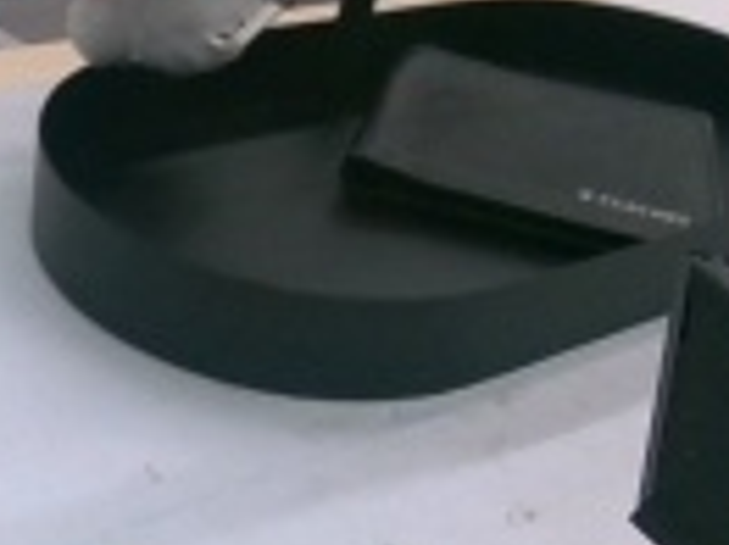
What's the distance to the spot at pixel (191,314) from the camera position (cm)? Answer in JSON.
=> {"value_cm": 28.5}
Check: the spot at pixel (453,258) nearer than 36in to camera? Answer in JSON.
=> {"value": true}
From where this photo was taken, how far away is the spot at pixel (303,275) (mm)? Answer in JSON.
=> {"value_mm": 343}
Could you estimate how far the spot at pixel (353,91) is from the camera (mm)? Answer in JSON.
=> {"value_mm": 439}
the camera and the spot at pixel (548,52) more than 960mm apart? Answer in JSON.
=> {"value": false}
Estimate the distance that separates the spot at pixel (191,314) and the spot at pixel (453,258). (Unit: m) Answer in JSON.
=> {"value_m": 0.106}
